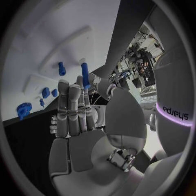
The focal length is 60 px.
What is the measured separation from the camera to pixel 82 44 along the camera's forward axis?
3.21 inches

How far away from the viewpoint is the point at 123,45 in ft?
0.481

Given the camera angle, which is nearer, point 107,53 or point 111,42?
point 111,42

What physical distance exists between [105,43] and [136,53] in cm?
228.6

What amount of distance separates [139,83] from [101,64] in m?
3.272

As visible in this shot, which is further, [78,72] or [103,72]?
[103,72]

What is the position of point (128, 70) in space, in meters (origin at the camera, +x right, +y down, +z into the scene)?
(0.755, -0.514, 1.129)

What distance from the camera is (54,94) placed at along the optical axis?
0.480 feet

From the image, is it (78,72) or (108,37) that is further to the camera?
(78,72)

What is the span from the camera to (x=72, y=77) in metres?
0.170

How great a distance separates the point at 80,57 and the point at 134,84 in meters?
3.607

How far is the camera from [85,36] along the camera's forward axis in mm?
71

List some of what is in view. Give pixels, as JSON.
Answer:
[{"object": "gear", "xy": [23, 110]}, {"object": "blue peg", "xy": [85, 74]}]

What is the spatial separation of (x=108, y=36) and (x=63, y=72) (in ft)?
0.364

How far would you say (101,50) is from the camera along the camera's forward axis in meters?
0.131

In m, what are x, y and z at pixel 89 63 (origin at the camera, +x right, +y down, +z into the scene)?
(-0.024, -0.083, 0.154)

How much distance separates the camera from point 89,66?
17.0cm

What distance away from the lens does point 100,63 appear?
0.634 feet
